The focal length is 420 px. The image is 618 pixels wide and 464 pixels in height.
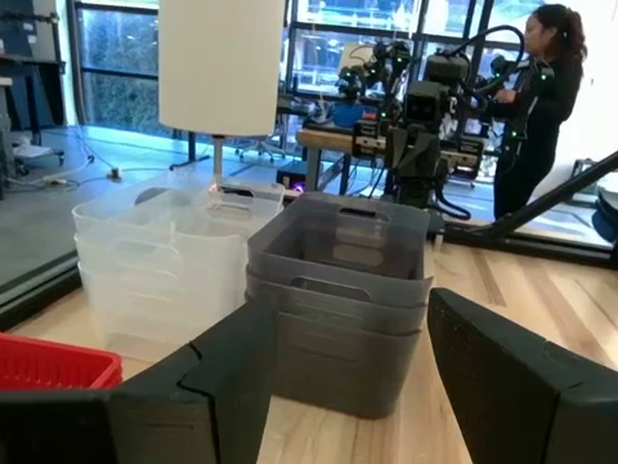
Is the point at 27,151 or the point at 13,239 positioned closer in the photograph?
the point at 13,239

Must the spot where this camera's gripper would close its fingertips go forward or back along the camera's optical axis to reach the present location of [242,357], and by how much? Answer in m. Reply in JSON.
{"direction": "back", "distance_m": 0.037}

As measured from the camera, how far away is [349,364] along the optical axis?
313mm

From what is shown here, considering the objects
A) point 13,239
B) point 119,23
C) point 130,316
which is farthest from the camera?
point 119,23

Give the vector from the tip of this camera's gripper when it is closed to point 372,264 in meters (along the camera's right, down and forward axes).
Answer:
(0.061, 0.018, 0.368)

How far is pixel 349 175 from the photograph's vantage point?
3071mm

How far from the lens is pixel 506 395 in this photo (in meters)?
0.07

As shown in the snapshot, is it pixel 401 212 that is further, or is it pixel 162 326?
pixel 401 212

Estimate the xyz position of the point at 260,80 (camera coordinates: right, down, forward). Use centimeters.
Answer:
(-6.2, -19.5, 54.1)

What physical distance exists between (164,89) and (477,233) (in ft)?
1.86

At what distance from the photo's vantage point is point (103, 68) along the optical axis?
425.1 cm

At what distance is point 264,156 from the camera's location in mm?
3877

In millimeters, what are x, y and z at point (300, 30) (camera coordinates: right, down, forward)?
(-76, -1827, 3785)

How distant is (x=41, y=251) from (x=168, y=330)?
7.764ft

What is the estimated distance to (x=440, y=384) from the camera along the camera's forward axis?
15.05 inches

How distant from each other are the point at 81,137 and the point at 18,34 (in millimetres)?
1124

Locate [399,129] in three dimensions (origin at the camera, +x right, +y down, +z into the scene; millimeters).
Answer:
(124, -140, 570)

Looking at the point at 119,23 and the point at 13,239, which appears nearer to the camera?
the point at 13,239

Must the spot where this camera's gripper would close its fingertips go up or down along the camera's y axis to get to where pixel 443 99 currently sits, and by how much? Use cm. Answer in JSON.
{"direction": "up", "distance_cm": 19.8}

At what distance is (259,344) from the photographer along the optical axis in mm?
83

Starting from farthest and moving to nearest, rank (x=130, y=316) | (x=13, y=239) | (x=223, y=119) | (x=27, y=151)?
1. (x=27, y=151)
2. (x=13, y=239)
3. (x=223, y=119)
4. (x=130, y=316)

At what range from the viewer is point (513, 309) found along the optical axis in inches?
21.17

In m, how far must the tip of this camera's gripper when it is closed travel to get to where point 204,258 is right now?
0.24

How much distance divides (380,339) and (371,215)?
7.62 inches

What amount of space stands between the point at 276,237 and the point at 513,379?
1.068 ft

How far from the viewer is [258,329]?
8.3 centimetres

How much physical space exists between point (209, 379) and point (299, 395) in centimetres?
29.5
